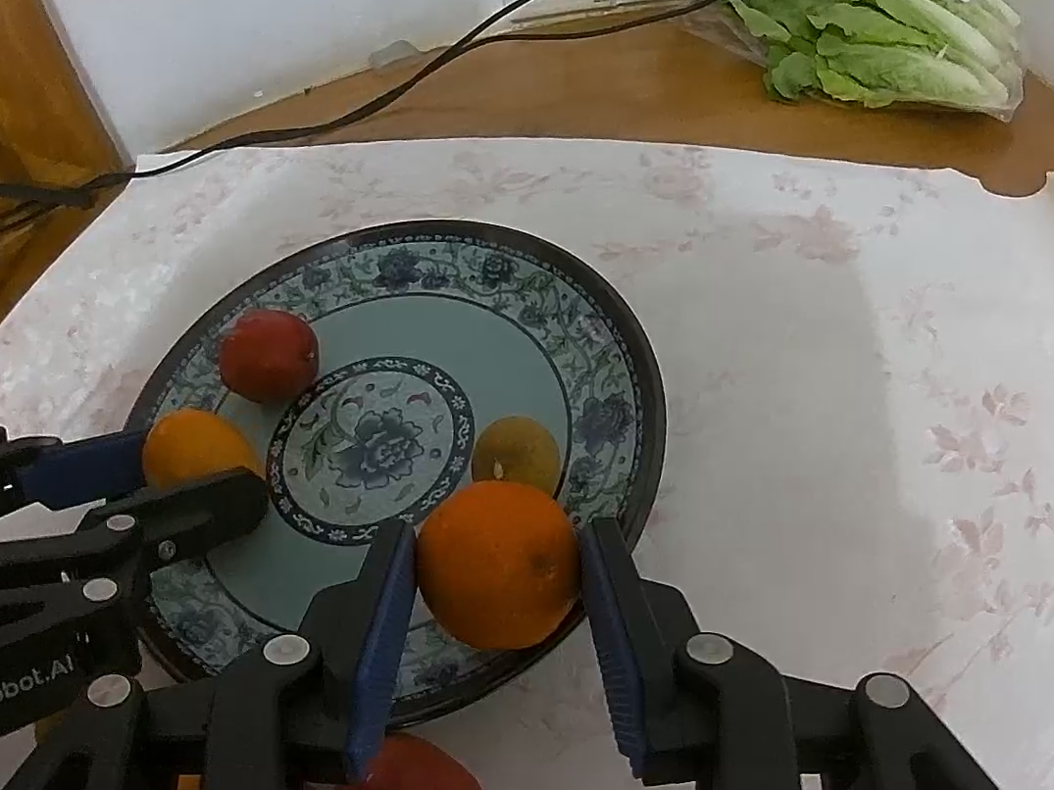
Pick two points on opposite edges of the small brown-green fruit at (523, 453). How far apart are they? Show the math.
Real size ~ 2.2 cm
Endpoints: (475, 444), (561, 461)
Size in the image = sqrt((561 - 475)**2 + (461 - 444)**2) = 88 px
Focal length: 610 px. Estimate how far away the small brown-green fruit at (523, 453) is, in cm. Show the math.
Depth = focal length * real size / size in the image = 610 * 2.2 / 88 = 15.2 cm
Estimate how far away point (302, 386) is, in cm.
18.6
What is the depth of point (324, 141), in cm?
34.7
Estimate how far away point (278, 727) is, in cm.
6.2
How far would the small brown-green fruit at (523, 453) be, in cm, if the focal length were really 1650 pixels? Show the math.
Depth = focal length * real size / size in the image = 1650 * 2.2 / 88 = 41.3 cm
